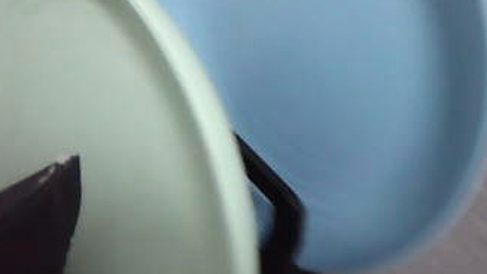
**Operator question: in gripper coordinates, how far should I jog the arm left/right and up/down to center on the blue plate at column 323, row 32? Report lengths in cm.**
0.6 centimeters to the right / 3.4 centimeters down

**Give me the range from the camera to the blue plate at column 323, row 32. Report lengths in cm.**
31.1 centimeters

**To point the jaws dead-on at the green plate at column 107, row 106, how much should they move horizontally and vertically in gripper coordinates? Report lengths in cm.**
7.5 centimeters to the left / 3.8 centimeters down

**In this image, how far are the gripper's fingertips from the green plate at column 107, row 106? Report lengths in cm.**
13.8 centimeters

